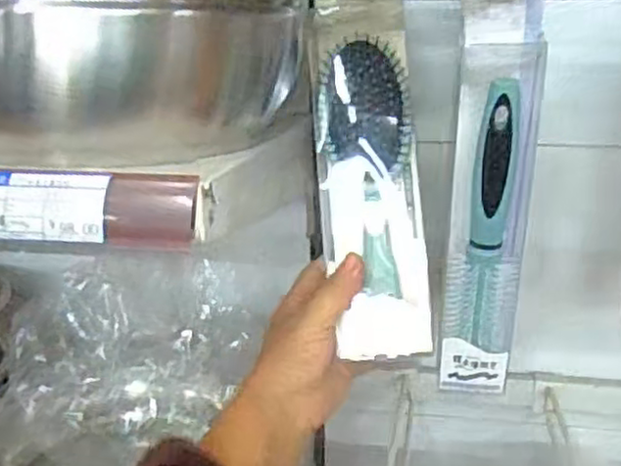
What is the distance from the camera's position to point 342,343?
19.13 inches

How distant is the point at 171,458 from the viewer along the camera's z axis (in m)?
0.39

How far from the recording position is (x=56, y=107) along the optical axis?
1.410 feet

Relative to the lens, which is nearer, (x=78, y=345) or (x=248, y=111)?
(x=248, y=111)

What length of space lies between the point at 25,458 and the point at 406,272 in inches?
13.12

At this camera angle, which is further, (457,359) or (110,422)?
(110,422)

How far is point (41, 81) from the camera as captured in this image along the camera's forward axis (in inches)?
16.63

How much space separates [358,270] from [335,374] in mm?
75

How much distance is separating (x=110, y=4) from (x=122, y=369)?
30.6cm

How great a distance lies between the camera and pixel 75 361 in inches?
23.47

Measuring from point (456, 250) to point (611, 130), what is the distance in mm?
272

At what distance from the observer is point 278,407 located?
1.461ft

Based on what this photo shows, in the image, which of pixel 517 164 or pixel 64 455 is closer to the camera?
pixel 517 164

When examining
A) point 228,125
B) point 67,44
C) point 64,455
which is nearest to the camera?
point 67,44

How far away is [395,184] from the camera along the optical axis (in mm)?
521

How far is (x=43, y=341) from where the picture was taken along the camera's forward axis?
59.1 cm

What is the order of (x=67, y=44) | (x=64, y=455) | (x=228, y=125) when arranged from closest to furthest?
1. (x=67, y=44)
2. (x=228, y=125)
3. (x=64, y=455)

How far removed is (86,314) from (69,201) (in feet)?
0.81

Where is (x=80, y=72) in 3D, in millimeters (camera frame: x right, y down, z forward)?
(-137, -96, 422)

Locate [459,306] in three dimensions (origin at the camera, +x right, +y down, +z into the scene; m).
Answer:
(0.102, 0.050, 0.469)

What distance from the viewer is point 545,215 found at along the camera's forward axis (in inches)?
26.72

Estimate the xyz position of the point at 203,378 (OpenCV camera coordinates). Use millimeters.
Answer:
(-92, 125, 596)

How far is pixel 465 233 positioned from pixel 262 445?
189mm
